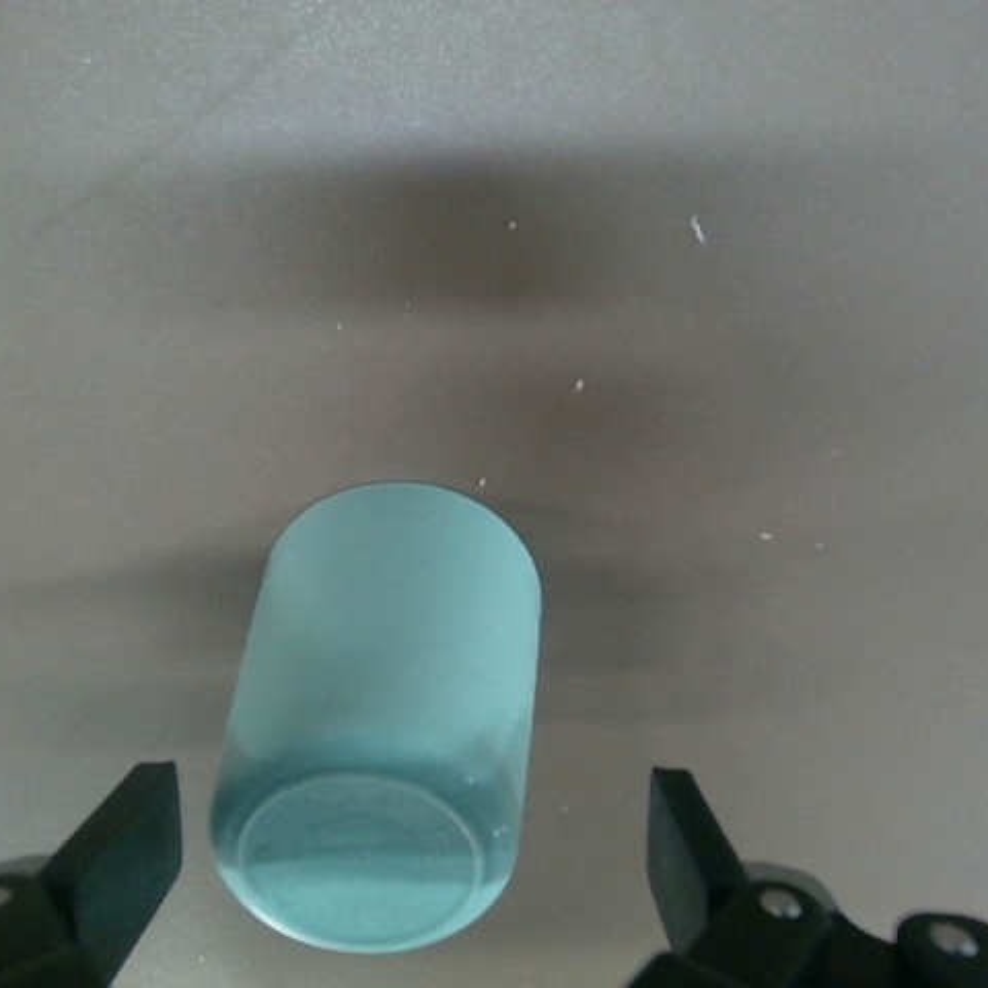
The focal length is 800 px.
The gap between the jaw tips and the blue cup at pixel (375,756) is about 3.7 cm.
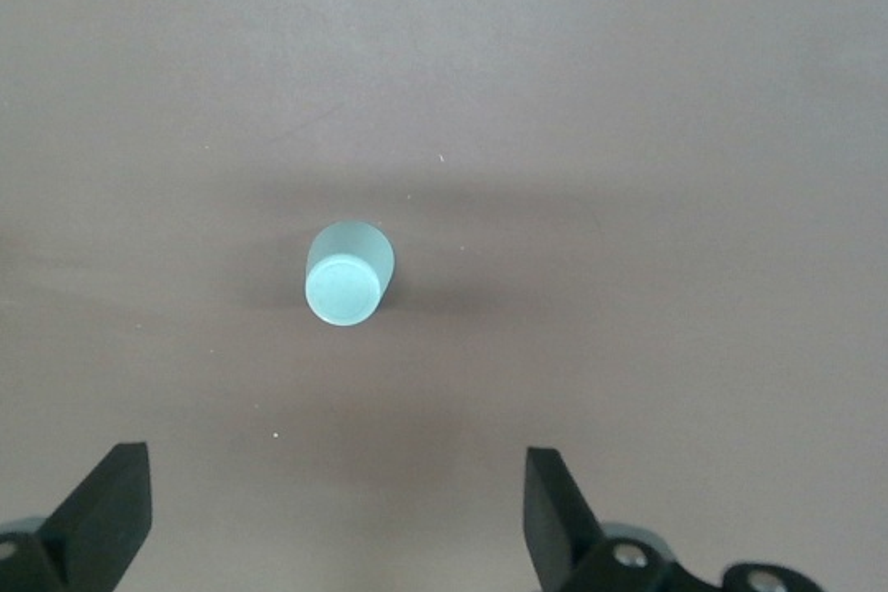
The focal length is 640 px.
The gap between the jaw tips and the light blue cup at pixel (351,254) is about 31.9 cm.
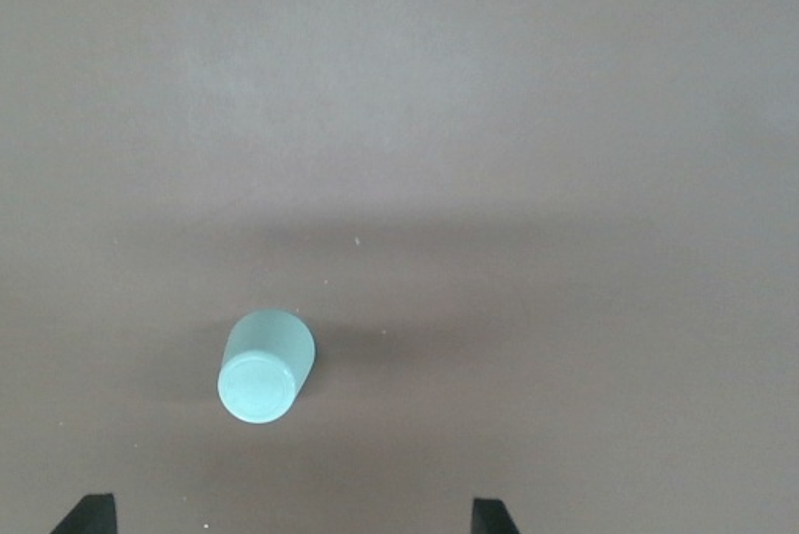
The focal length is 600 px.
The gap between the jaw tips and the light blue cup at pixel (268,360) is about 26.7 cm.
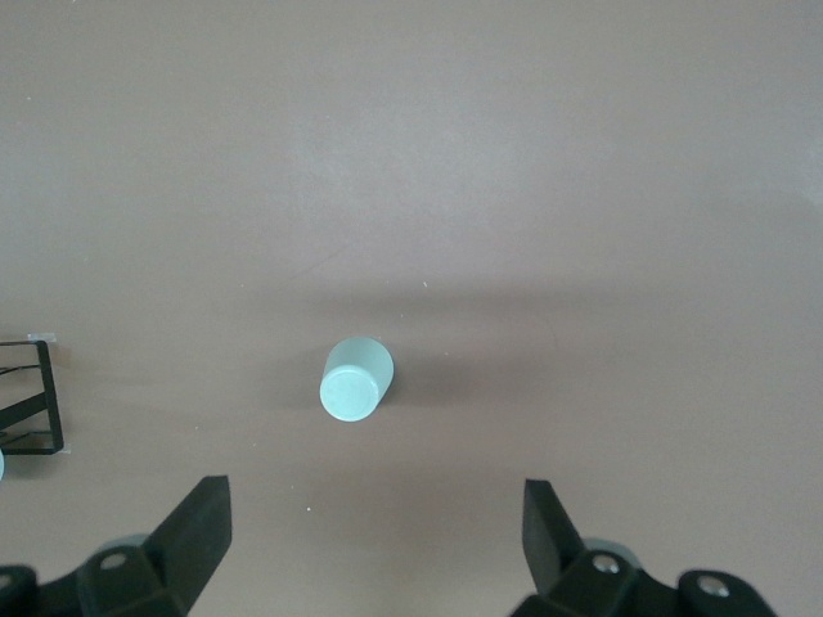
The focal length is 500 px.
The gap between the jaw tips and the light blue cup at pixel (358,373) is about 30.7 cm.
